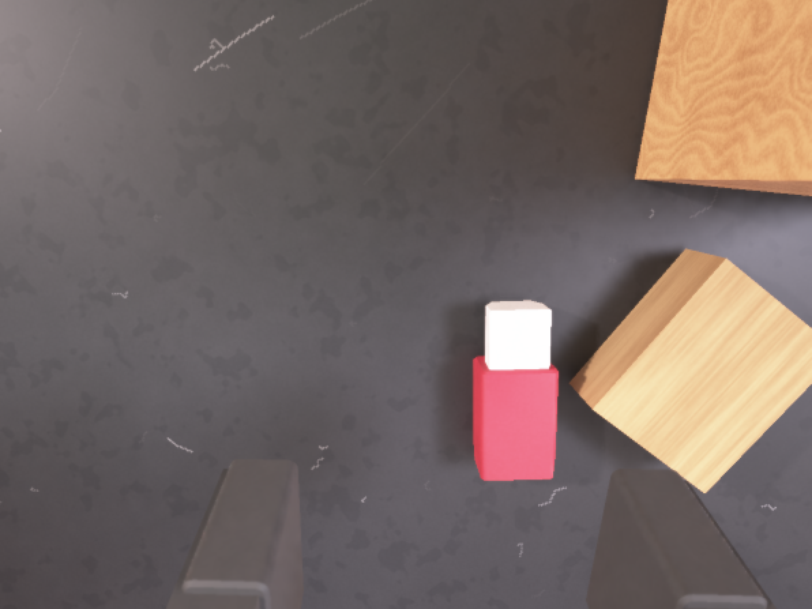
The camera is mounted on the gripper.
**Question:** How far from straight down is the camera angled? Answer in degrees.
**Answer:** 12 deg

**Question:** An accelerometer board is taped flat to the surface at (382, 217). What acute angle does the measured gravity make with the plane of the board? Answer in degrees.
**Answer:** 90 deg

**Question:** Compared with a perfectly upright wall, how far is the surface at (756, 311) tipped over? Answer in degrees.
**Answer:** 90 deg

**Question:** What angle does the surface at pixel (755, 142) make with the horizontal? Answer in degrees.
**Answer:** 90 deg

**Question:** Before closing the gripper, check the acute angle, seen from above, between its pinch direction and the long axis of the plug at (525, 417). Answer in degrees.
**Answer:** 87 deg

